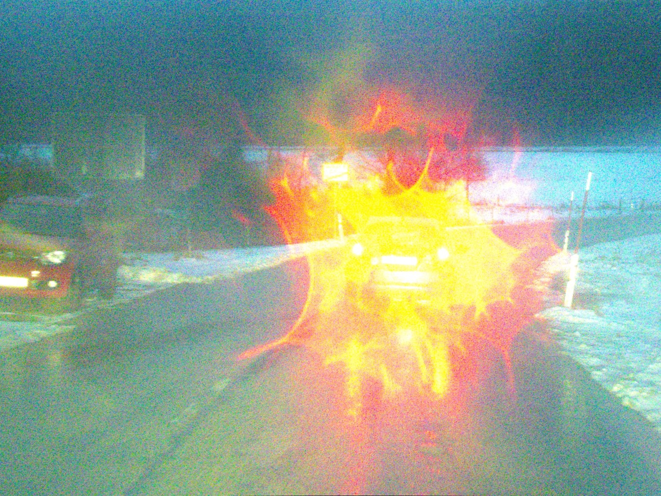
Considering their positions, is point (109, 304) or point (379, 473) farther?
point (109, 304)

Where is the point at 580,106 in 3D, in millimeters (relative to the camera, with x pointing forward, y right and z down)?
(23946, 4232, -2378)

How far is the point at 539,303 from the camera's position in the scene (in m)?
23.9

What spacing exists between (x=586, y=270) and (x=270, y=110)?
26.2 m

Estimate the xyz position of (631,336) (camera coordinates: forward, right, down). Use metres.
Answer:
(19.90, 4.24, 1.24)

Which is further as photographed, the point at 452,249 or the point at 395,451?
the point at 452,249

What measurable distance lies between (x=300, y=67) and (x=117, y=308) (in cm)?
2925

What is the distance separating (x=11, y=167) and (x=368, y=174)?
27253 millimetres

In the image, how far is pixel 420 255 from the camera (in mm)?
20526

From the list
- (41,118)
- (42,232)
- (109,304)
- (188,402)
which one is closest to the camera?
(188,402)

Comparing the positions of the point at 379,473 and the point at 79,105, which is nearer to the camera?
the point at 379,473

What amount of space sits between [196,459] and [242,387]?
133 inches

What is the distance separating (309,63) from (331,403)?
37.8m

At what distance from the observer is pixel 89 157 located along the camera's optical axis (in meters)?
27.7

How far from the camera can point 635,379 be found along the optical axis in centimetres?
1391

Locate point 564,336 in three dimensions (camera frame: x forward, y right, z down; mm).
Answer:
(19970, 3305, 1237)

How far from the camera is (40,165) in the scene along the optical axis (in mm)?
27760

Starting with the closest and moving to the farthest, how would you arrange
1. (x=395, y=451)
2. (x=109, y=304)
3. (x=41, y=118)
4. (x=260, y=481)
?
(x=260, y=481) → (x=395, y=451) → (x=109, y=304) → (x=41, y=118)

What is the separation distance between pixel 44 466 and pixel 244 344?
25.1ft

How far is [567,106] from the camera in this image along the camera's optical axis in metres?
23.7

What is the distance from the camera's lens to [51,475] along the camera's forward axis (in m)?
8.08

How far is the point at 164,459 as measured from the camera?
868cm

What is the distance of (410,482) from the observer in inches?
325
